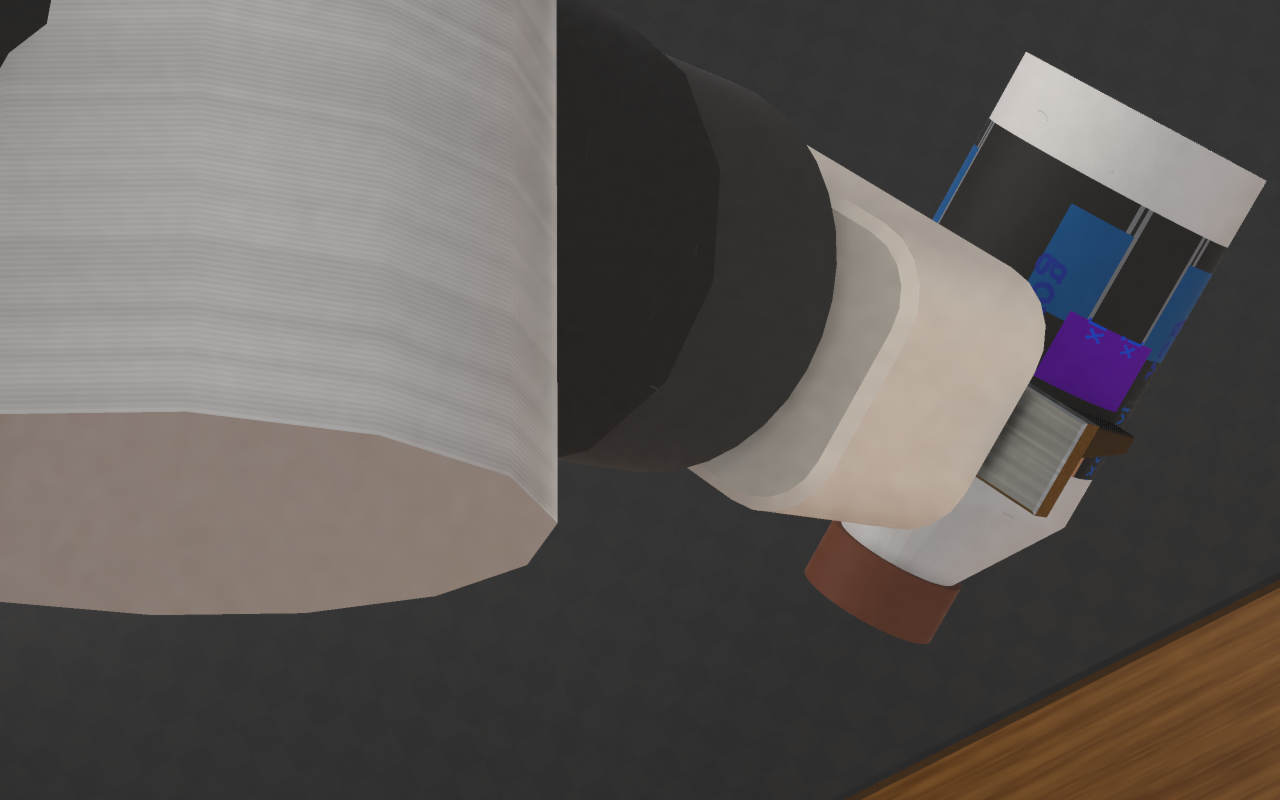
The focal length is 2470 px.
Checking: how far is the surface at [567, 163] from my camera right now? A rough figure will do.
12 inches.
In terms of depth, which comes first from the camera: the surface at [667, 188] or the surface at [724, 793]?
The surface at [667, 188].
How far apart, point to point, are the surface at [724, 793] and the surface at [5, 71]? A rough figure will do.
21 inches.
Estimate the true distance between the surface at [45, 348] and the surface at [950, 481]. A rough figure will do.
8 inches.
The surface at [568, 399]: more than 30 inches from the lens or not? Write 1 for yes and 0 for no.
0
